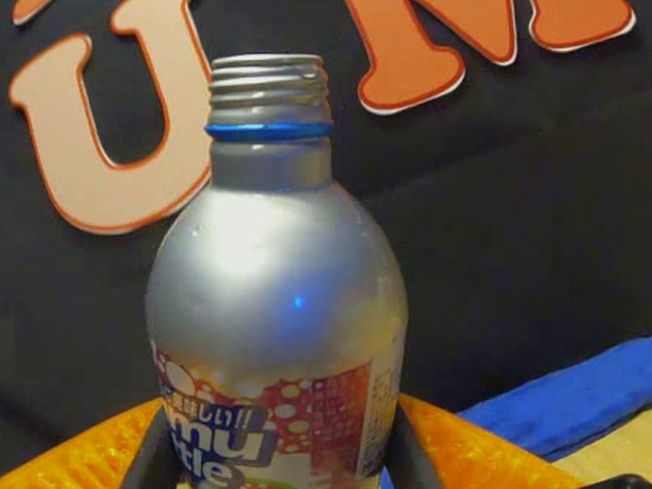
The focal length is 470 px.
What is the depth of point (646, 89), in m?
0.396
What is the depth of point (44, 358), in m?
0.470
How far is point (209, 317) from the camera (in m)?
0.088
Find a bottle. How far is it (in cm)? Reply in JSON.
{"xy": [274, 279], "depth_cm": 8.8}
